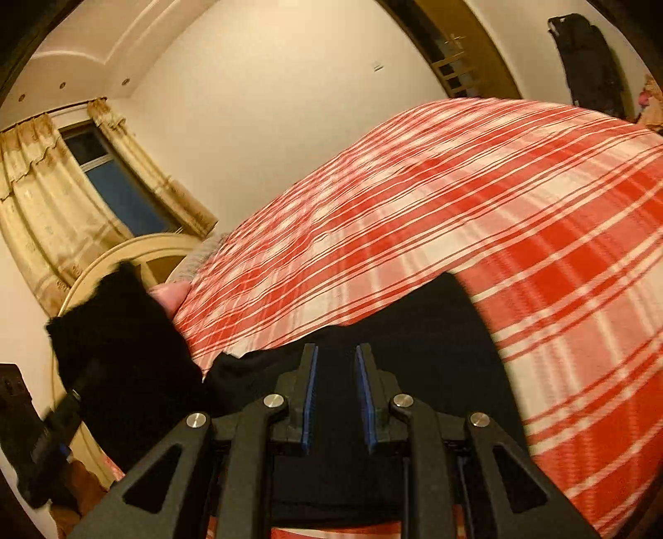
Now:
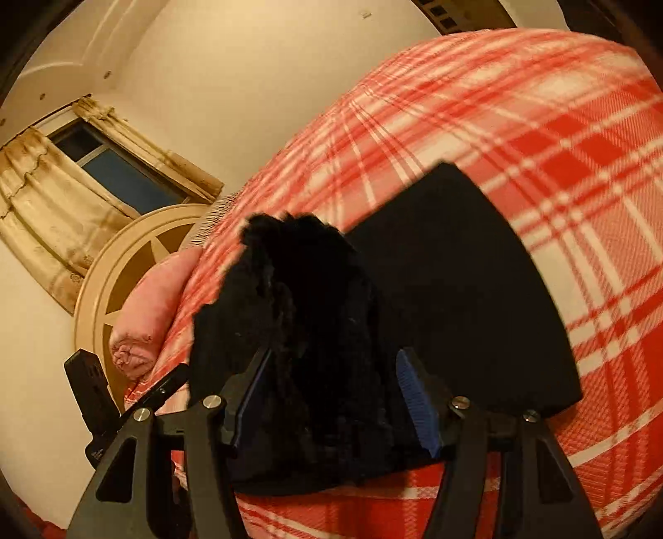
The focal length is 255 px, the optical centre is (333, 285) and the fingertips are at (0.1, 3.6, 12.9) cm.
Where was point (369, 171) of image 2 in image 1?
[374, 252]
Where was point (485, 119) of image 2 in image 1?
[486, 217]
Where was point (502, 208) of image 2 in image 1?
[491, 320]
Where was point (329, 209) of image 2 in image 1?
[332, 286]
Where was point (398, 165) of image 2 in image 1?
[402, 253]
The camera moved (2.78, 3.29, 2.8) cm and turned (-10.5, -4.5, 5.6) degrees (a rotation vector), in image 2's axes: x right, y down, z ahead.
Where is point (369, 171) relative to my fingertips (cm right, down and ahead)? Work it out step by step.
In image 1: (374, 252)
Lens distortion: too large to triangulate
Depth ~ 29.3 cm
Right of the camera ~ 4.5 cm
Down from the camera ~ -14.2 cm
Offset = (right, down, depth) - fingertips = (4.5, -14.2, 29.3) - (0.1, 3.6, 12.9) = (4.4, -17.8, 16.4) cm
Between the fingers? no
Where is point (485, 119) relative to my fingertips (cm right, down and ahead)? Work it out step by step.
In image 1: (486, 217)
Lens distortion: too large to triangulate
Depth ~ 18.6 cm
Right of the camera ~ 15.6 cm
Down from the camera ~ -17.1 cm
Offset = (right, down, depth) - fingertips = (15.6, -17.1, 18.6) - (0.1, 3.6, 12.9) = (15.5, -20.7, 5.7) cm
Between the fingers? no
